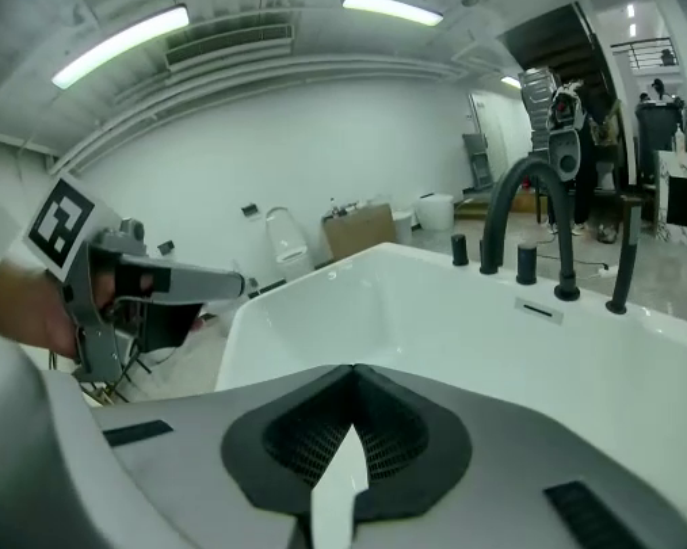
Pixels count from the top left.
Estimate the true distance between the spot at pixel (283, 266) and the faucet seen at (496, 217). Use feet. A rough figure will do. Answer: roughly 6 ft
